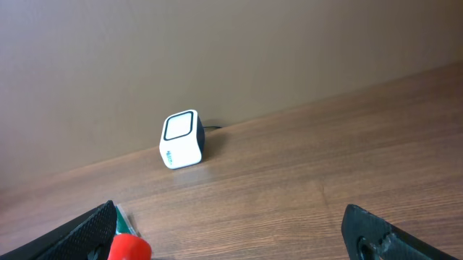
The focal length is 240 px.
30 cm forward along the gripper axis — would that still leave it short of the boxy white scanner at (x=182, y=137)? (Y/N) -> Y
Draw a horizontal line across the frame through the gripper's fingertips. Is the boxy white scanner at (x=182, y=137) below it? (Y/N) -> N.
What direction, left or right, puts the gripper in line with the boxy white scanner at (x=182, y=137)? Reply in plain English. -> To grasp the boxy white scanner at (x=182, y=137), the jaws have to slide left.
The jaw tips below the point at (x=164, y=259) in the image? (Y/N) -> N.
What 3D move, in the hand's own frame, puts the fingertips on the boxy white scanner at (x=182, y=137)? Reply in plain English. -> Using the gripper's own axes, the move from the fingertips to the boxy white scanner at (x=182, y=137) is 10.4 cm left, 15.6 cm down and 38.2 cm forward.
